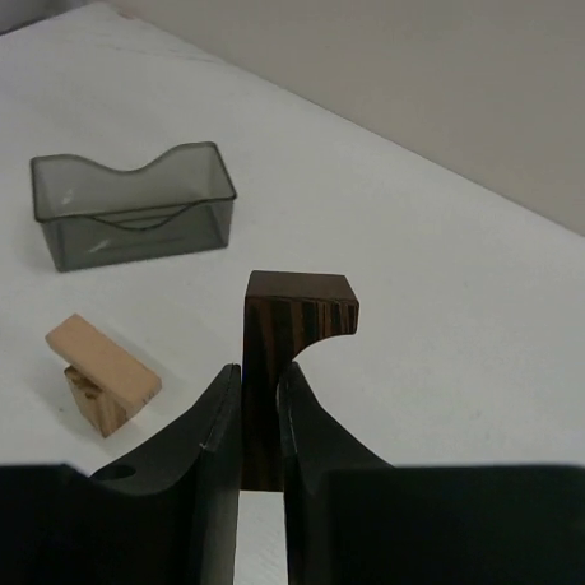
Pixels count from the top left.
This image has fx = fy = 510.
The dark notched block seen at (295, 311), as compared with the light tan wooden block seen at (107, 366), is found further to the right in the image.
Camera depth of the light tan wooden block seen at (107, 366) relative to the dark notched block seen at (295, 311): farther.
